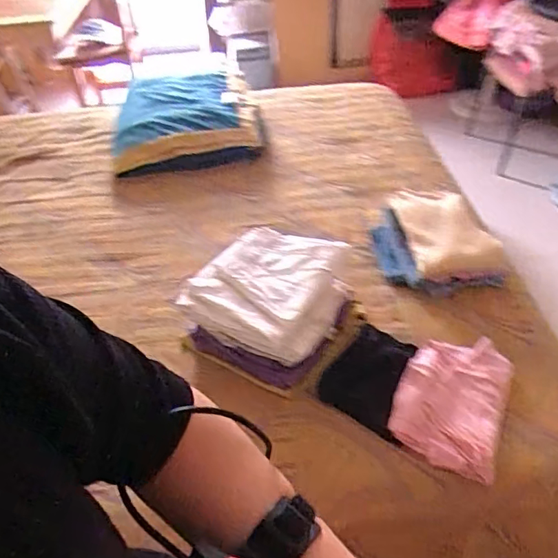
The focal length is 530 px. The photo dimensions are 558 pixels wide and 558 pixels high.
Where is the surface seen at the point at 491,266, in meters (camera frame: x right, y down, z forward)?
(0.491, -0.029, 1.216)

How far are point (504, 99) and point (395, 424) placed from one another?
215.9 cm

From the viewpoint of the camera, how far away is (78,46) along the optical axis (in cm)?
257.4

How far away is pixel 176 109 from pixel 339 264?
33.34 inches

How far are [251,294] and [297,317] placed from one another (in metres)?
0.113

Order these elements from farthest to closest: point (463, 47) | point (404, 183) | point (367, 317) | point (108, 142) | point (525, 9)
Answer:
point (463, 47)
point (525, 9)
point (108, 142)
point (404, 183)
point (367, 317)

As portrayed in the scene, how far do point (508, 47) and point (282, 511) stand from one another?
2.519 m

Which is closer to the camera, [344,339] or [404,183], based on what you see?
[344,339]

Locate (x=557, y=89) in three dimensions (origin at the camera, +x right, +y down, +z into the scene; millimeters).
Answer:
(1216, -828, 2297)

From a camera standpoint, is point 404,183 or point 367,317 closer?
point 367,317

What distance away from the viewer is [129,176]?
172.4 cm

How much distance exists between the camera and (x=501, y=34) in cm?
233.2

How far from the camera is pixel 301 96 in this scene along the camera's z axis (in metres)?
1.999

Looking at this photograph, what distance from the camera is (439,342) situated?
110.5 cm

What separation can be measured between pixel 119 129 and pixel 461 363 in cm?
139.0

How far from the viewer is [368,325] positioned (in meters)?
1.160

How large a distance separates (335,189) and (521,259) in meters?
1.123

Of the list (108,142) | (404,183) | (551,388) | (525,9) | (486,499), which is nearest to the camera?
(486,499)

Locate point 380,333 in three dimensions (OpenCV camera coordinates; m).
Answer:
(0.221, 0.118, 1.145)

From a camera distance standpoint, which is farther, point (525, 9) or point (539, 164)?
point (539, 164)

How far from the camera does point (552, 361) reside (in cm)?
108.2

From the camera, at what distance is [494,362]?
41.81 inches

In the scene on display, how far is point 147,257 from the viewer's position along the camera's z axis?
4.704 feet
